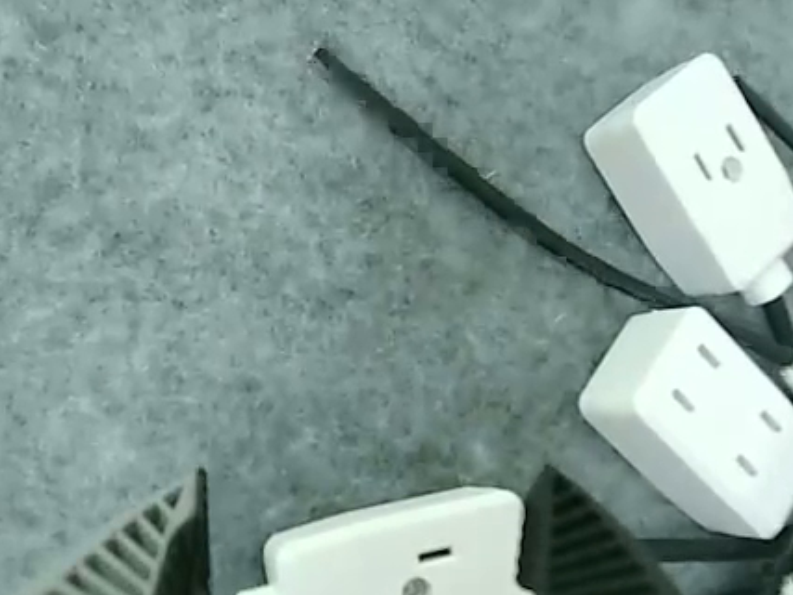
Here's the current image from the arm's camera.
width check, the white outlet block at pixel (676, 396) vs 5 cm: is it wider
No

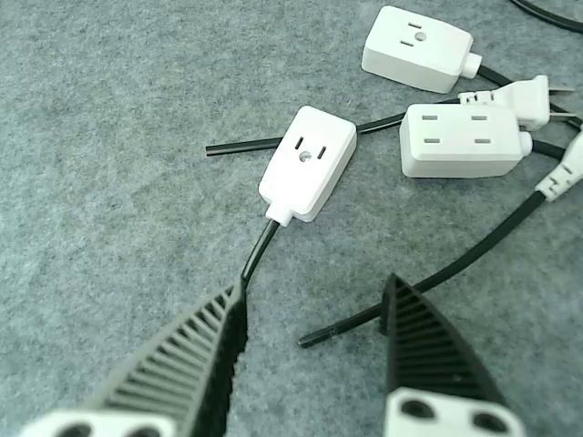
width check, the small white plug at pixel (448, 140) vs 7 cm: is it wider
No

